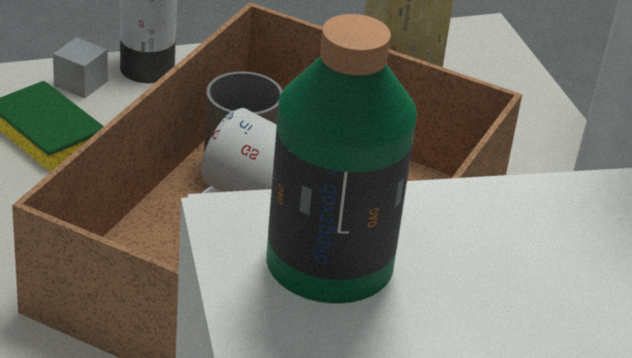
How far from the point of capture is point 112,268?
1.166 metres

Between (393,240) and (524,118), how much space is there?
2.974 ft

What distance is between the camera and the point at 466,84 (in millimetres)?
1398

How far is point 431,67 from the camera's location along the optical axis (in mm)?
1406

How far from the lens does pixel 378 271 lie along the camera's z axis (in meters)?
0.686

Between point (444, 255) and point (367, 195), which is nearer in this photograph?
point (367, 195)

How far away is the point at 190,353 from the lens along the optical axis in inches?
29.10

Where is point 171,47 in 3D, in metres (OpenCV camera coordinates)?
(-0.156, -0.141, 1.548)

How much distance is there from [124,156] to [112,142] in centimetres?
3.4

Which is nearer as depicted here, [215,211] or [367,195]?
[367,195]

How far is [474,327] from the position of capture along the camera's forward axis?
0.681 m

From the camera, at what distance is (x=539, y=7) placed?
323.4 cm

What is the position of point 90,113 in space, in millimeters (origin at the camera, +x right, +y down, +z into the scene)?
(-235, -68, 1504)

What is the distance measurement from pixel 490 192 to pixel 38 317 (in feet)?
1.946

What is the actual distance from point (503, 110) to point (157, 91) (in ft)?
1.065

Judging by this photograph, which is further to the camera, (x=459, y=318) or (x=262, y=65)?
(x=262, y=65)

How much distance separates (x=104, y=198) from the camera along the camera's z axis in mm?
1318
